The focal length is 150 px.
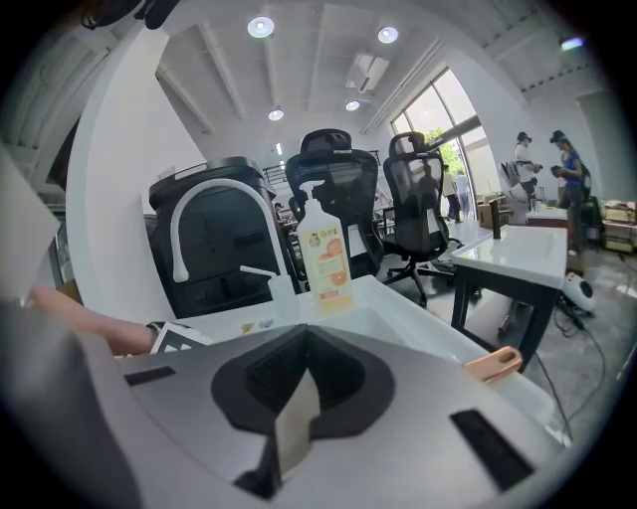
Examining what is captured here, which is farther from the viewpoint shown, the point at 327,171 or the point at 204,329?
the point at 327,171

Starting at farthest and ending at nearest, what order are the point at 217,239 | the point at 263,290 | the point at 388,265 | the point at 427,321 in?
the point at 388,265, the point at 263,290, the point at 217,239, the point at 427,321

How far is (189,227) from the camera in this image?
472 millimetres

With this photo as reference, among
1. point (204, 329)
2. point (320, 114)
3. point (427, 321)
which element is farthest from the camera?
point (320, 114)

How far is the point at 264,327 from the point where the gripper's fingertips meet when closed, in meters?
0.298

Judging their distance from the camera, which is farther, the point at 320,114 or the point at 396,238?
the point at 320,114

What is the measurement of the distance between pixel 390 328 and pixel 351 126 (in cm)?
618.6

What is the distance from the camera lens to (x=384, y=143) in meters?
4.447

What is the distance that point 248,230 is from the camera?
54.2 centimetres

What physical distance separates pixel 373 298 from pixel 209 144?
6.011 meters

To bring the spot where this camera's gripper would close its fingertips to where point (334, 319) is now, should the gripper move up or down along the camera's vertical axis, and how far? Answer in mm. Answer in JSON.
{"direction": "down", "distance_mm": 102}

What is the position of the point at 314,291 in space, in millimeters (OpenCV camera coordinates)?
(2, 87, 334)

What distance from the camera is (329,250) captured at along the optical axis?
31.4 cm

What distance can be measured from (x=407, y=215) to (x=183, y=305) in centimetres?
129.4

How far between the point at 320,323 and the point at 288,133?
5526mm

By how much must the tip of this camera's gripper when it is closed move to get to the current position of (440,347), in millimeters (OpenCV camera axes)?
(185, 79, 46)

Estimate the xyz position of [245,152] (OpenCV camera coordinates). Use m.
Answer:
(-2.133, -3.191, 3.983)

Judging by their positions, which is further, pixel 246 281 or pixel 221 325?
pixel 246 281

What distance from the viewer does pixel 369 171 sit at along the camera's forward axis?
27.50 inches

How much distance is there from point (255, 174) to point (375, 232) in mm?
740

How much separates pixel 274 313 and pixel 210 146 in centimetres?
582.2

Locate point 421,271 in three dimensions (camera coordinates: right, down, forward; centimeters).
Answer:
(93.8, 15.9, 113.2)

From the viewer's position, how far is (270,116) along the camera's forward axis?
3.579 m

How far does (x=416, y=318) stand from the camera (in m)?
0.222

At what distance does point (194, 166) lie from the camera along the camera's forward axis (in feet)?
1.333

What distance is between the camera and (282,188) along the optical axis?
12.966 feet

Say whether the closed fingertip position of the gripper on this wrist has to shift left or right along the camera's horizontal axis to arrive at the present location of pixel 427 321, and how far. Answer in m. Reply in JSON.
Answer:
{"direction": "right", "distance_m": 0.198}
